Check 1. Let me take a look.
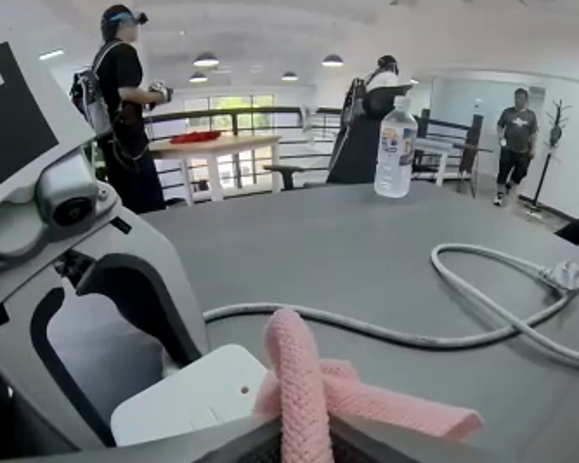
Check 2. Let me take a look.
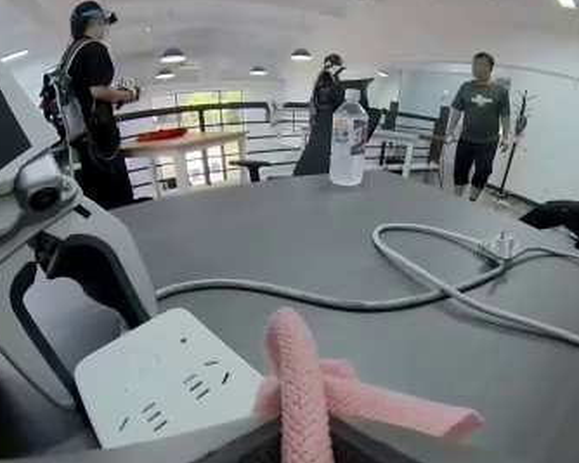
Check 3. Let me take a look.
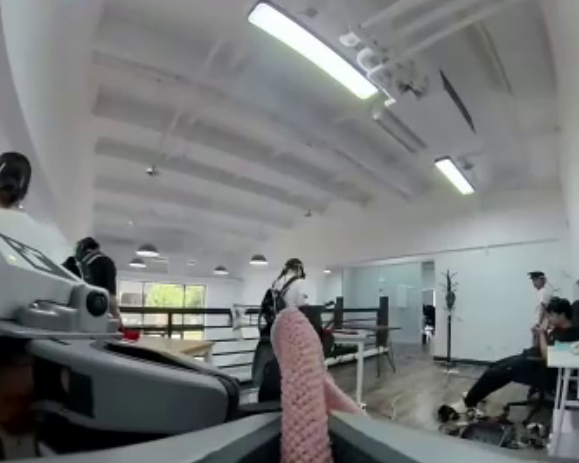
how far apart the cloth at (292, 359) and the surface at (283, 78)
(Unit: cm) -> Approx. 323.9 cm
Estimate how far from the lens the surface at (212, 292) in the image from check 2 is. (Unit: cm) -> Approx. 23.7 cm
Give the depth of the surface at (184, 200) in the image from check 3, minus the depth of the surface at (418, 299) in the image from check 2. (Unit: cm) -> 530.2 cm
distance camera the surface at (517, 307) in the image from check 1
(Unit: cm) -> Approx. 20.4 cm
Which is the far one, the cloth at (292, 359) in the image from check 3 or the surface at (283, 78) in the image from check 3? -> The surface at (283, 78) in the image from check 3
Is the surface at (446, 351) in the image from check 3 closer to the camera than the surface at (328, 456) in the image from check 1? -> No
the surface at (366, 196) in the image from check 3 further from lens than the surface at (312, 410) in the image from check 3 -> Yes
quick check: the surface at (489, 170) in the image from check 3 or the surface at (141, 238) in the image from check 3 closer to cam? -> The surface at (489, 170) in the image from check 3
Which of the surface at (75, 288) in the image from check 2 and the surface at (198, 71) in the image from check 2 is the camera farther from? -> The surface at (198, 71) in the image from check 2
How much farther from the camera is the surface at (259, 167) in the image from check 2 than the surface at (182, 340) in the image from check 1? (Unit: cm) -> 142.4 cm
